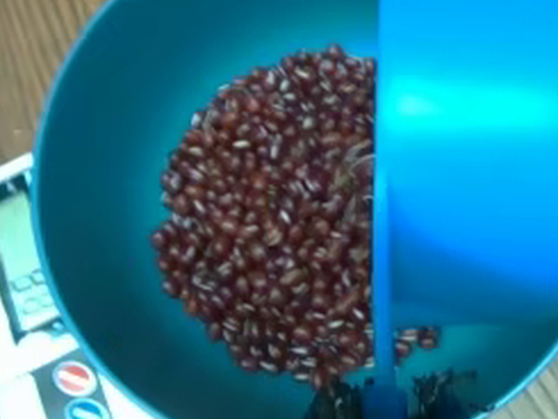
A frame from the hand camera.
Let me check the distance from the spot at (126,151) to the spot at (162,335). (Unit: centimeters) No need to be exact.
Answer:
6
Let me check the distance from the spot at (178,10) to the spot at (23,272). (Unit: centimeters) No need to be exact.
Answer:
12
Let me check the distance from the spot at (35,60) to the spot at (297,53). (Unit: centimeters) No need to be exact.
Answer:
13
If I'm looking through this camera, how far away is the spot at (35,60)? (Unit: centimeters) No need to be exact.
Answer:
35
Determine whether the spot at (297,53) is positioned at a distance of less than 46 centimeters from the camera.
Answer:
Yes
